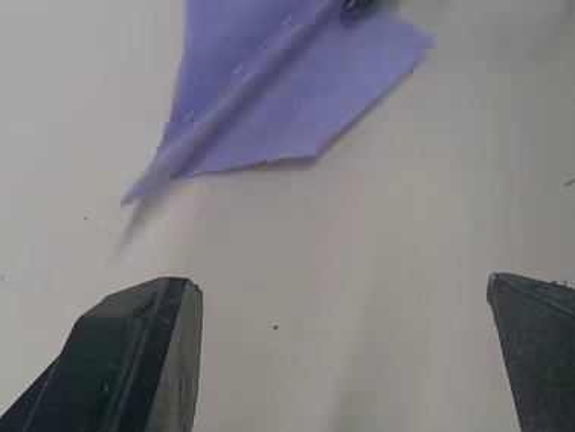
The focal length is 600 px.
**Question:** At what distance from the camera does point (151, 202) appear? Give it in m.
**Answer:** ~0.217 m

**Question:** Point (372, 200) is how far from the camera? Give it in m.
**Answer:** ~0.212 m

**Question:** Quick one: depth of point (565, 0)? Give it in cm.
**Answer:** ~26.2 cm

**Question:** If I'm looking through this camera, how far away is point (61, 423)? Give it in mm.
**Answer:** ~59 mm

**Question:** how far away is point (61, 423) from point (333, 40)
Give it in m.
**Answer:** ~0.215 m

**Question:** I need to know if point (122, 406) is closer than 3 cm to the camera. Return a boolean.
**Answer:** False

